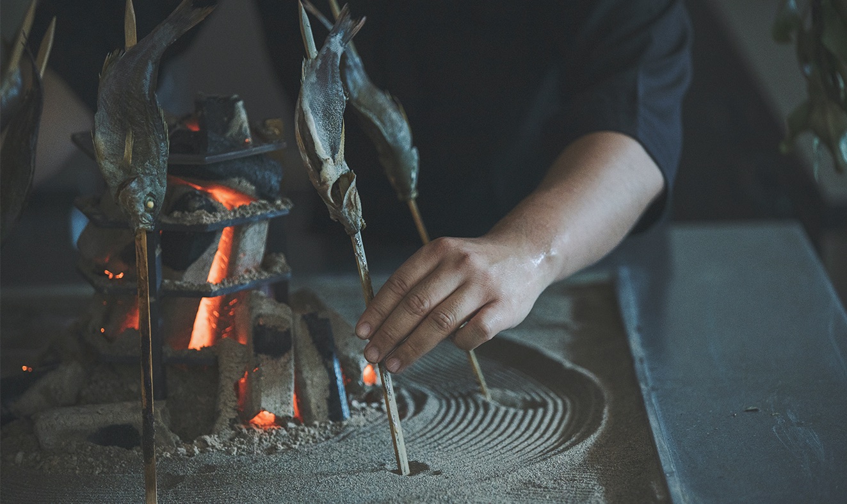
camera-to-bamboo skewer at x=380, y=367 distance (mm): 1045
